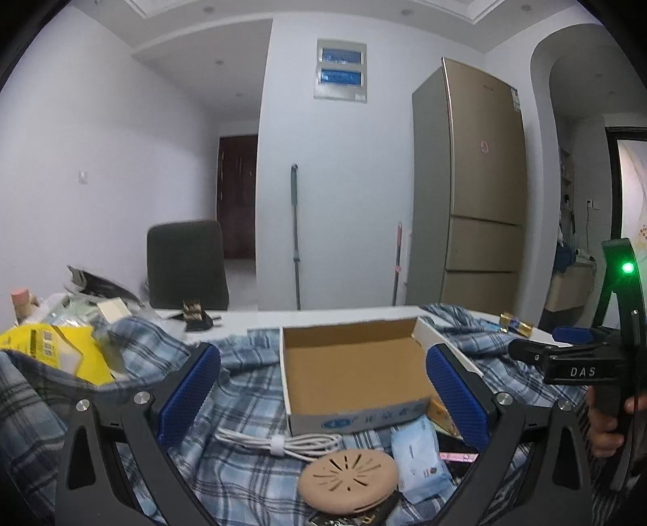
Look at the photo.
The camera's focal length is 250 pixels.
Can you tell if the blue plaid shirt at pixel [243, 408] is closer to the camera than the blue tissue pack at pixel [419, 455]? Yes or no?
No.
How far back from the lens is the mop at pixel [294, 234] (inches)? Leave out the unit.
56.3
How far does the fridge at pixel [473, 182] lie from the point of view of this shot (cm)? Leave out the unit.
92.3
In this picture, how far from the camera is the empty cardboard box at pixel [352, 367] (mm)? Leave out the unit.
339
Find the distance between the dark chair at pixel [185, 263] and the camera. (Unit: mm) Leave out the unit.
958
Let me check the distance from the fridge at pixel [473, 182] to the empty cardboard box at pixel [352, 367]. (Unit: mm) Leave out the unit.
1022
